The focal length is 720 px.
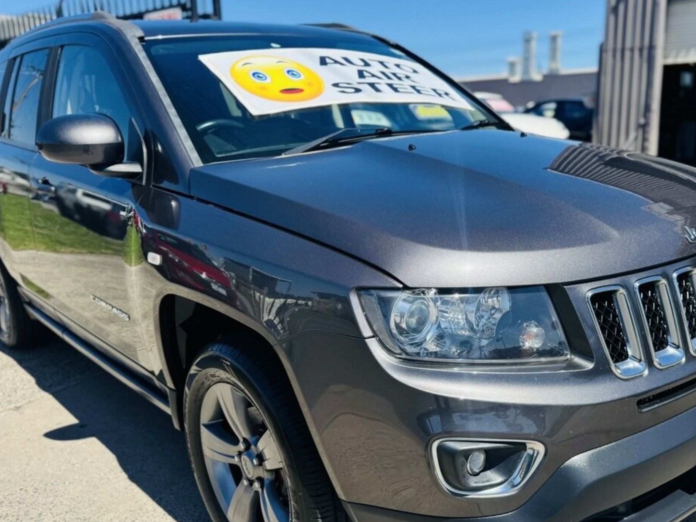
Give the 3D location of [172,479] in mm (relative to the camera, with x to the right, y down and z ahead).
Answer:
(-741, 927, 3055)

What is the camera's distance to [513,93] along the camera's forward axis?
38.4m

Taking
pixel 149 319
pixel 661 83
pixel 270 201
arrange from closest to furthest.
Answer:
pixel 270 201
pixel 149 319
pixel 661 83

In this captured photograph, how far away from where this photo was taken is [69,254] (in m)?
3.18

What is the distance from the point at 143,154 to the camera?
101 inches

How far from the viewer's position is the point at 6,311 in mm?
4625

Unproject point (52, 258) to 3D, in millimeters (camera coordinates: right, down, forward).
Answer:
(-1364, -11, 3394)

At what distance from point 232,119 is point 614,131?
11.5m

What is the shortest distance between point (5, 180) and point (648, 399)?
11.2 feet

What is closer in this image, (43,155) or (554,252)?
(554,252)

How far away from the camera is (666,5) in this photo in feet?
39.4

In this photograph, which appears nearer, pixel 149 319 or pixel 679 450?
pixel 679 450

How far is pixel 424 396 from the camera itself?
1.65 meters

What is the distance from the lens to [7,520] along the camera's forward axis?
281 centimetres

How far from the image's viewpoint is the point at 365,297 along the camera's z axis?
1.75 meters

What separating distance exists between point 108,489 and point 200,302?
4.12 feet

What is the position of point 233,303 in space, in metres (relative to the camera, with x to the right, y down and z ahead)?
(-0.33, 0.12, 2.07)

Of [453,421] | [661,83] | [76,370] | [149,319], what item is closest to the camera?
[453,421]

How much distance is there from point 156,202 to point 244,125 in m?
0.44

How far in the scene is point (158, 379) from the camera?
2.72 meters

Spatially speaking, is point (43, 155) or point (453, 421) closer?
point (453, 421)

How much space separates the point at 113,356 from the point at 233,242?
4.41ft

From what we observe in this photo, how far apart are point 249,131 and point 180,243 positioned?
55cm
